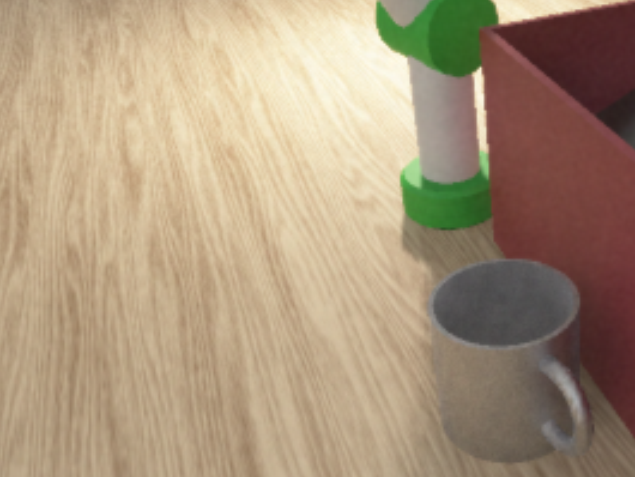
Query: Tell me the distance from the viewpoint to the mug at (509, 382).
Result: About 429 mm
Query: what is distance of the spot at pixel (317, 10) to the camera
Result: About 1218 mm
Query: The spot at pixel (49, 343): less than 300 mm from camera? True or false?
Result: False
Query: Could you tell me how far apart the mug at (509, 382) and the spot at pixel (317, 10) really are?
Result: About 886 mm
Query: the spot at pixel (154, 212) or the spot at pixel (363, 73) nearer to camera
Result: The spot at pixel (154, 212)
